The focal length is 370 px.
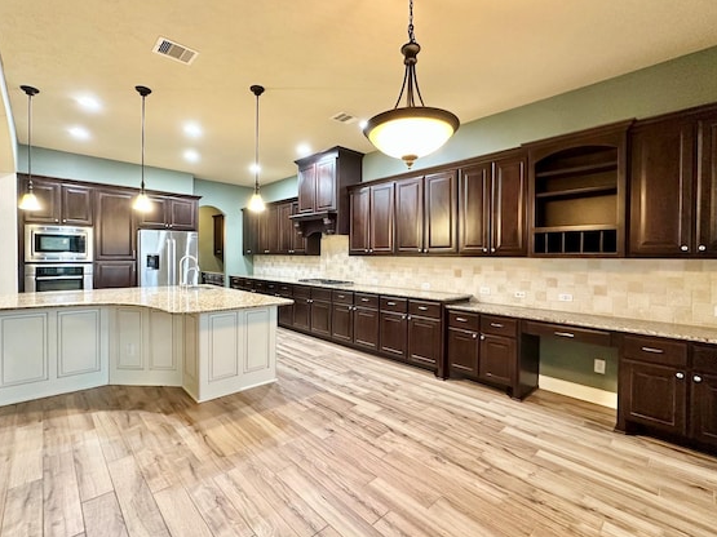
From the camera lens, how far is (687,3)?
2.49 metres

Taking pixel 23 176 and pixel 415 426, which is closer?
pixel 415 426

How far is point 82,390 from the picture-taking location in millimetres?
3588

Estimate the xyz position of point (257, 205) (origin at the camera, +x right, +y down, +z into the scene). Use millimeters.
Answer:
(-1172, -729, 4189)

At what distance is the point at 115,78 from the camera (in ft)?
11.0

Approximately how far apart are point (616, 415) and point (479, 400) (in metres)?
1.10

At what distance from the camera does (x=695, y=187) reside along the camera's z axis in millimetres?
2925

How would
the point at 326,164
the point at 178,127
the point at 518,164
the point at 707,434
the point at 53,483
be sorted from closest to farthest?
the point at 53,483, the point at 707,434, the point at 518,164, the point at 178,127, the point at 326,164

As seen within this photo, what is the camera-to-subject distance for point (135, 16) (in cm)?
253

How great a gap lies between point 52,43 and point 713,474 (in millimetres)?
5822

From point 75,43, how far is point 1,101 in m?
1.25

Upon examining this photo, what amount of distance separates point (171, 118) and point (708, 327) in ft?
18.8

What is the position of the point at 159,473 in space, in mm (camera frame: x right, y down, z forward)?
(-1306, 1339, 2385)

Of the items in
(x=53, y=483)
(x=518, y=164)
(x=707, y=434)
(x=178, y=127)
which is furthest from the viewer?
(x=178, y=127)

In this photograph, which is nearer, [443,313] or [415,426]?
[415,426]

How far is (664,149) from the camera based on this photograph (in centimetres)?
306

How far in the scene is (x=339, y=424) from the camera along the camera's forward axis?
309 cm

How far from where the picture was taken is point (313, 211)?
19.6ft

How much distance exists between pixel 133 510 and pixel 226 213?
680 centimetres

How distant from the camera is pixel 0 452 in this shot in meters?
2.52

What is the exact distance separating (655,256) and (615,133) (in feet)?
3.64

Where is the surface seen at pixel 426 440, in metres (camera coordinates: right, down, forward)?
(0.52, 1.33, 2.88)

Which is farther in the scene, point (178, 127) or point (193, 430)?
point (178, 127)
